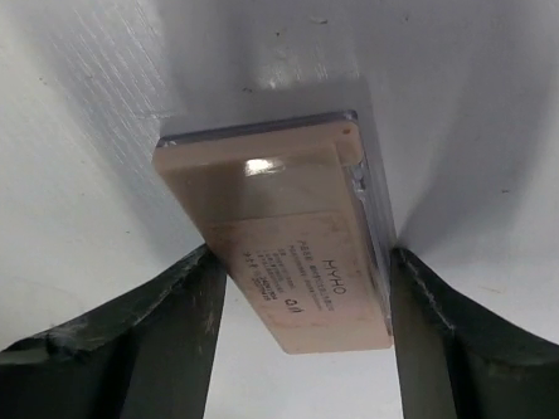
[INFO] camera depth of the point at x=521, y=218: 12.7 centimetres.
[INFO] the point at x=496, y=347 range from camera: 7.0 centimetres.
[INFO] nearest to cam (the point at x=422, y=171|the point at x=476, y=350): The point at x=476, y=350.
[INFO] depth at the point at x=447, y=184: 12.0 centimetres.
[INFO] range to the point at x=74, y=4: 9.1 centimetres.
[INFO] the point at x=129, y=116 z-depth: 11.1 centimetres.
